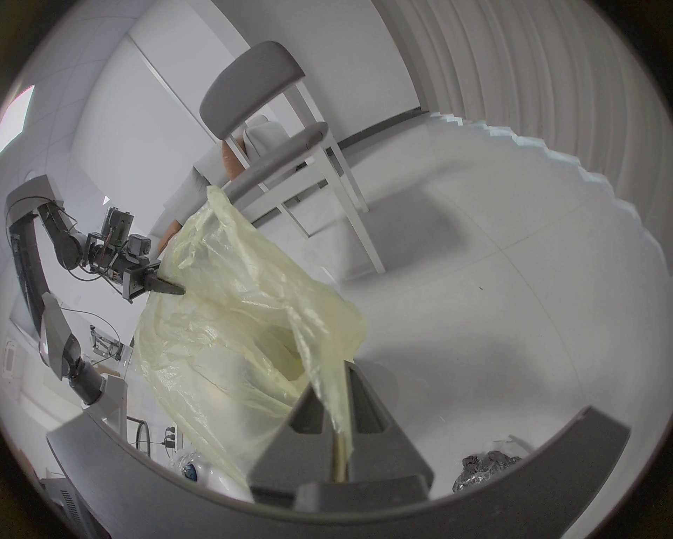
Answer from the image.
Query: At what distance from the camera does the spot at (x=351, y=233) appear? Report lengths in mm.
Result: 780 mm
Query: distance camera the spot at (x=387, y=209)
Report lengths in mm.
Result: 756 mm
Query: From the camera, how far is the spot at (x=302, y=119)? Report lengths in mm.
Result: 986 mm
